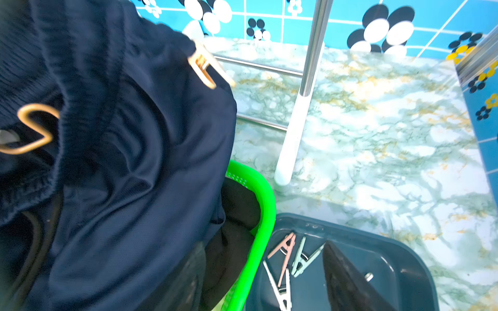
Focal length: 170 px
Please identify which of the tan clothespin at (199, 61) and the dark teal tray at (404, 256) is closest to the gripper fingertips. tan clothespin
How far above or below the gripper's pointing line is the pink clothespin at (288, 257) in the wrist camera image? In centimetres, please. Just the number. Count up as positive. -19.4
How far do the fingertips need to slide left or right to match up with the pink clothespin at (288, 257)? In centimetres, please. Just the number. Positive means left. -4.9
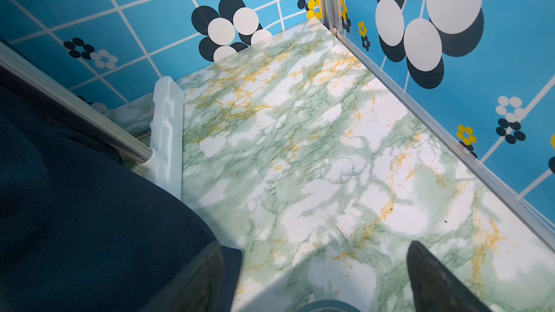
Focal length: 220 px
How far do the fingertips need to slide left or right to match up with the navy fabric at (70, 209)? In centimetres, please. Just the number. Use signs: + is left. +19.9
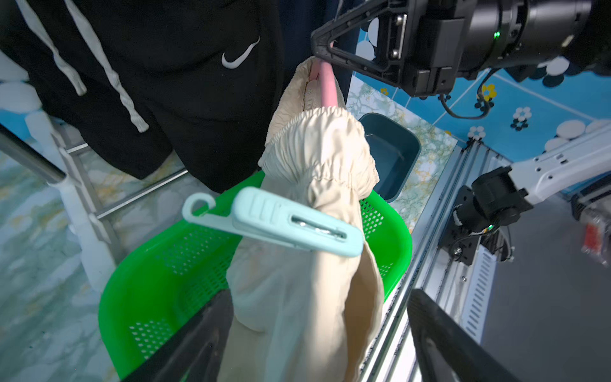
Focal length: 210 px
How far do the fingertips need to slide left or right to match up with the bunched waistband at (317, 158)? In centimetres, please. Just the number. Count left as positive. -0.1
